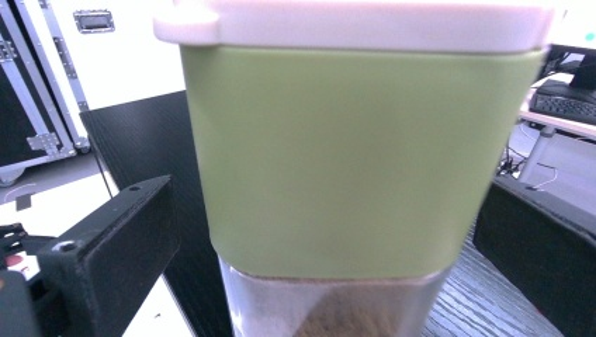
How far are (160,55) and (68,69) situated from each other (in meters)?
0.46

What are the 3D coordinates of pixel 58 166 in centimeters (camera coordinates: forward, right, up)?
(170.7, -134.7, 0.9)

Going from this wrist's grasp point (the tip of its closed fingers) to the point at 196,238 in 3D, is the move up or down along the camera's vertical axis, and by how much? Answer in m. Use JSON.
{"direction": "down", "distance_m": 0.033}

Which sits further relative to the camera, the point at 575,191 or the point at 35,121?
the point at 35,121

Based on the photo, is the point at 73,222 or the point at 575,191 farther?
the point at 575,191

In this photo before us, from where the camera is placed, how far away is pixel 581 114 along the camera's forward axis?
3.021ft

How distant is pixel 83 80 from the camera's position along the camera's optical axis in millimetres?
1581

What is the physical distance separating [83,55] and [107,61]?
0.343ft

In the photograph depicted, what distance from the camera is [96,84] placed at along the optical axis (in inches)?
63.83

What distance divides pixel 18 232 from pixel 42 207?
211 millimetres

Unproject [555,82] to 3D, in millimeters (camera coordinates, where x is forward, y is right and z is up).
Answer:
(1181, 1006, 335)

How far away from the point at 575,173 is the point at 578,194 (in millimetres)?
98

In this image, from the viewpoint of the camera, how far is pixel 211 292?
0.14 m

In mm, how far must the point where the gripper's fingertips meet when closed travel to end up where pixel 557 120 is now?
1118

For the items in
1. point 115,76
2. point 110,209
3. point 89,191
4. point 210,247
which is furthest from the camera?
point 115,76

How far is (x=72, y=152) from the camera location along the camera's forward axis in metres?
1.67

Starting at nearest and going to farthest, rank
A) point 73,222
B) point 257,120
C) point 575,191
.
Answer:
point 257,120 < point 73,222 < point 575,191

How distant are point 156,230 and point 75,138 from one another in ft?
6.54

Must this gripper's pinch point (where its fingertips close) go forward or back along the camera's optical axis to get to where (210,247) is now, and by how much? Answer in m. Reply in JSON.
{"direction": "forward", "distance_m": 0.053}

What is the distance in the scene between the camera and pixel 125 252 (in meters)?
0.07

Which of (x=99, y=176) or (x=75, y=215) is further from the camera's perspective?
(x=99, y=176)

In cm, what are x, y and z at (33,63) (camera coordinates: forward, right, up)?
(143.0, -124.6, 49.1)

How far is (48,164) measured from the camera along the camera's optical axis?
5.635ft

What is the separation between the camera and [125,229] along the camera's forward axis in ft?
0.22

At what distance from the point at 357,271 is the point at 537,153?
159.8 centimetres

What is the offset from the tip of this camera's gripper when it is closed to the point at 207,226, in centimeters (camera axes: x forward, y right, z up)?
(6.5, -6.1, -2.8)

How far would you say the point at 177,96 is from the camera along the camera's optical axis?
34.4 centimetres
